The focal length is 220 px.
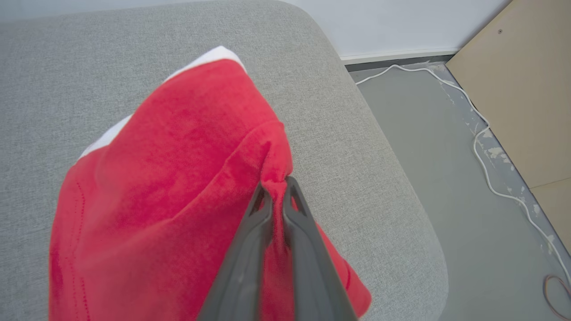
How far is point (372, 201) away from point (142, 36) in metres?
0.328

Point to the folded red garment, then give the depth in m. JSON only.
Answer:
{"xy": [178, 178], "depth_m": 0.132}

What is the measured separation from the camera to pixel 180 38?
26.5 centimetres

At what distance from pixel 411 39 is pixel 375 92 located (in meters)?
0.206

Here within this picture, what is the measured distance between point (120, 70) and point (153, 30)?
7.5 centimetres

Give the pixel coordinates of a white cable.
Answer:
(475, 147)

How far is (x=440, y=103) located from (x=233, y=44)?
826 mm

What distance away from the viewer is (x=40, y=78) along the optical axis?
0.206 metres

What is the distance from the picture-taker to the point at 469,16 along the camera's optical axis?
0.695 metres

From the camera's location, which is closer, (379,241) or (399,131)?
(379,241)

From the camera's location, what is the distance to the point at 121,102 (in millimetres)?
211

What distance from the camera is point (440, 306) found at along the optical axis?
21.5cm

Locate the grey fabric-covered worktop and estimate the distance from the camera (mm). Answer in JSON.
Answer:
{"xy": [67, 67], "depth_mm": 217}

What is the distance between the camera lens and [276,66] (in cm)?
28.1

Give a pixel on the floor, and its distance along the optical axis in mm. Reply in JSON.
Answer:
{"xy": [446, 178], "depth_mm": 685}

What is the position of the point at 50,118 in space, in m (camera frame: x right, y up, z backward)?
(-0.214, 0.037, -0.190)

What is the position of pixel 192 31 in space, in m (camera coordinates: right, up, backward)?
(-0.117, 0.161, -0.274)

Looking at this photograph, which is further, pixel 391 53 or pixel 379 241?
pixel 391 53

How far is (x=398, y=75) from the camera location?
821mm

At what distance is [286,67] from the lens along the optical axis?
0.933ft

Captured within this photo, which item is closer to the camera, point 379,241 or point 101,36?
point 379,241
